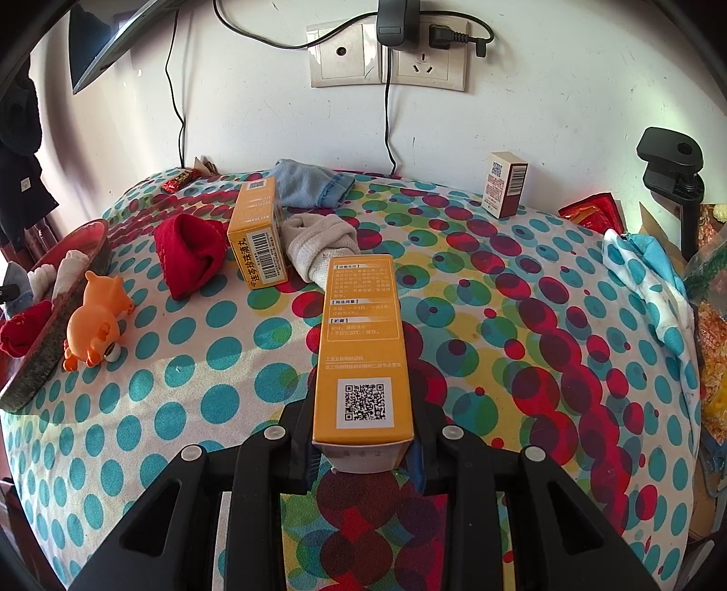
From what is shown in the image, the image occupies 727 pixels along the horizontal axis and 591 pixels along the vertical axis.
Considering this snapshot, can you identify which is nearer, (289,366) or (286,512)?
(286,512)

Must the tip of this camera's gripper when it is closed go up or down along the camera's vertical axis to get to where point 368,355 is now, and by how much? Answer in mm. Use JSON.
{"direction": "up", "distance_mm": 21}

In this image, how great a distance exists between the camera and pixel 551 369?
136 mm

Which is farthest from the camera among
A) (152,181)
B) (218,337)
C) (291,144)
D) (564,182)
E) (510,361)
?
(152,181)

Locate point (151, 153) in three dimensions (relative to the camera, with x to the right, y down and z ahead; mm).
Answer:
(-430, -315, 380)

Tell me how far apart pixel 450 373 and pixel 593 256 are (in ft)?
0.70

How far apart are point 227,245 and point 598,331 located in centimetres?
31.6

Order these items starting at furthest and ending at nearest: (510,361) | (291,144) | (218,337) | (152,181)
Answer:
(152,181), (291,144), (218,337), (510,361)

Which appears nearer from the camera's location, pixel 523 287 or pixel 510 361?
pixel 510 361

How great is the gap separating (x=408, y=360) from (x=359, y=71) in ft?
0.94

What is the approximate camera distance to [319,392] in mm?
84

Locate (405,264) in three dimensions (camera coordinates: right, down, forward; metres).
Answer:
(0.031, -0.032, 0.201)

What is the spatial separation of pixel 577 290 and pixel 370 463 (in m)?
0.20

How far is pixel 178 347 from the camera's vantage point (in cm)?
15.8

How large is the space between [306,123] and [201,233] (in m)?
0.22

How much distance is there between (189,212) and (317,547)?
1.213 feet

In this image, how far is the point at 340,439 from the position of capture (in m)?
0.07

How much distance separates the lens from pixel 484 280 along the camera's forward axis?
0.19 m

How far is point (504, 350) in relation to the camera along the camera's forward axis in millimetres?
148

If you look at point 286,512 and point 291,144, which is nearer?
point 286,512

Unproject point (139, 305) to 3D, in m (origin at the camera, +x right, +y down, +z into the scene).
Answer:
(-0.195, -0.003, 0.187)

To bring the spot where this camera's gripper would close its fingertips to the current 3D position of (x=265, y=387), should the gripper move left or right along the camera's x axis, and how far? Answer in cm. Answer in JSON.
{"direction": "left", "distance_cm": 5.4}

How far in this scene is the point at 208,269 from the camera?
17.6cm

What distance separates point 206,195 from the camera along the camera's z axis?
0.32m

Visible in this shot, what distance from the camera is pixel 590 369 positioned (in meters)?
0.13

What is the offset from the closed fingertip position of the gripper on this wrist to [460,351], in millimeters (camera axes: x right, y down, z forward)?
(54, -12, 21)

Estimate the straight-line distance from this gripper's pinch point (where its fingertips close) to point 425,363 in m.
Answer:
0.04
